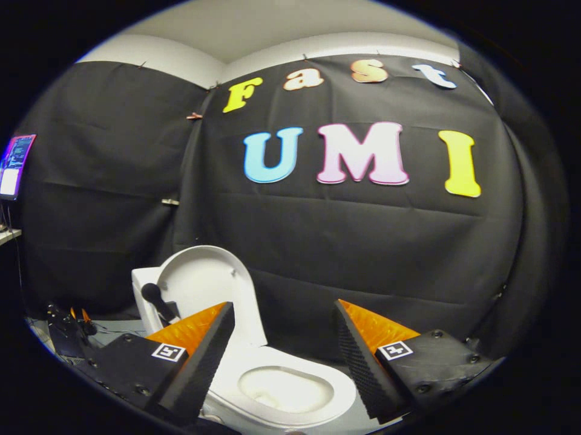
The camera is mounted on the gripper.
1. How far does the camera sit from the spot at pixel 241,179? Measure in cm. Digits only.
98.0
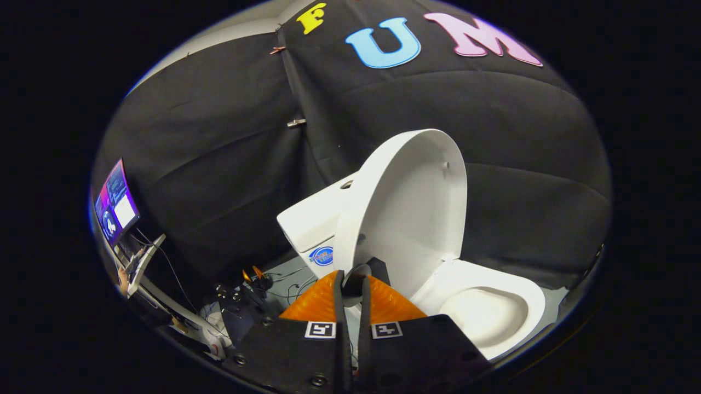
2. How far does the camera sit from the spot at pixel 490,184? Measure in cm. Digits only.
47.9
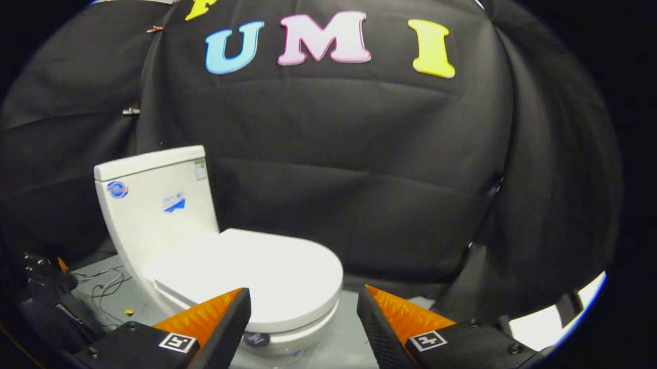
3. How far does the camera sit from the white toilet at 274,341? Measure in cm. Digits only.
25.6
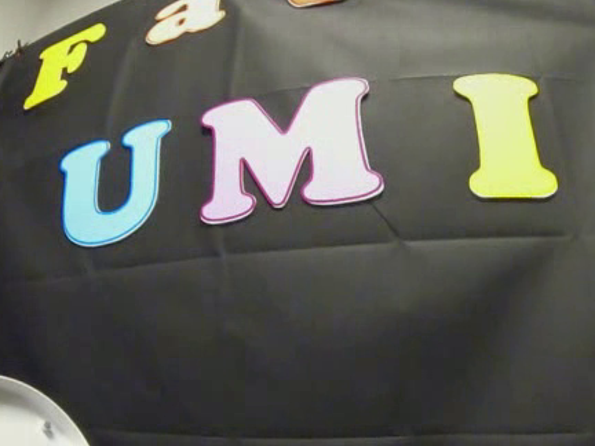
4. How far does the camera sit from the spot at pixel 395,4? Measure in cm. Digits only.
93.4
